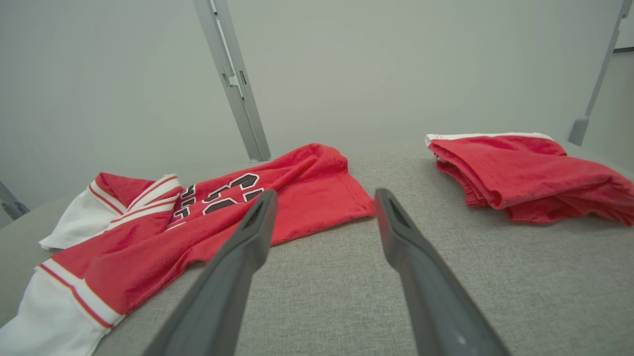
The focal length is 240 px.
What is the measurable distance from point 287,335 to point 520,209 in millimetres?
236

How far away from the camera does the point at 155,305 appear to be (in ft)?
0.72

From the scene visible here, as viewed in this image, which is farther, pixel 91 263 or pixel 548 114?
pixel 548 114

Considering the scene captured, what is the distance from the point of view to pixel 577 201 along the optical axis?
21.2 cm

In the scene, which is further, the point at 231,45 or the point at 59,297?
the point at 231,45

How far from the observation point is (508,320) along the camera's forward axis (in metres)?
0.17

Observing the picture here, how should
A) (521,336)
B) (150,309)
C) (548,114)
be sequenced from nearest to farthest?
(521,336)
(150,309)
(548,114)

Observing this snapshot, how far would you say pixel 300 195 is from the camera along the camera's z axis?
1.029 ft

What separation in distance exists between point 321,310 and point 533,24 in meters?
0.82

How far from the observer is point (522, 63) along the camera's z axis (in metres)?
0.62

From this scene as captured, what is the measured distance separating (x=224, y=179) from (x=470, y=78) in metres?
0.67

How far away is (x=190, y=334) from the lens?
53 mm

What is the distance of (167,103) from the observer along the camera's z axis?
0.71 metres

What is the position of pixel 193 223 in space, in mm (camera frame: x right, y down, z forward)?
(-132, 50, 261)

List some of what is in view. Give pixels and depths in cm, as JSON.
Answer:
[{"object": "jersey", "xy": [317, 168], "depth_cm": 34.4}]

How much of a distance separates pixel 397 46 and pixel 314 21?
218 millimetres

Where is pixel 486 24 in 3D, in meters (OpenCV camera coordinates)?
(0.419, -0.376, 0.578)

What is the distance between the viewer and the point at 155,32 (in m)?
0.61
